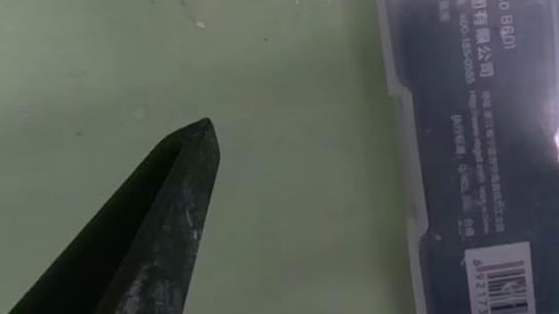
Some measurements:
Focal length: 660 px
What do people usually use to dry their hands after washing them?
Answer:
A towel
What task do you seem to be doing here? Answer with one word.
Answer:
Grasping
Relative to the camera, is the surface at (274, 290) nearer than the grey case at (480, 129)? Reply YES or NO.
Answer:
NO.
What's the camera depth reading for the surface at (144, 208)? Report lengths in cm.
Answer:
10.3 cm.
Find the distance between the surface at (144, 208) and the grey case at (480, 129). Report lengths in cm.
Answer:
6.2 cm.
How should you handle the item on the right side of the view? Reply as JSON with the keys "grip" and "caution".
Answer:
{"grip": "hold it gently by its opposite edges", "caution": "avoid squeezing hard, as the packaging could bend or crack"}
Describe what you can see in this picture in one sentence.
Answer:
A dark, pointed gripper finger hangs over a pale green surface, with a dark blue-grey package bearing printed text and a barcode lying at the right.
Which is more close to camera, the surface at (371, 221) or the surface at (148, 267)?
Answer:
The surface at (148, 267).
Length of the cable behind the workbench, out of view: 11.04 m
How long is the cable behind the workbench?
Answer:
11.04 m
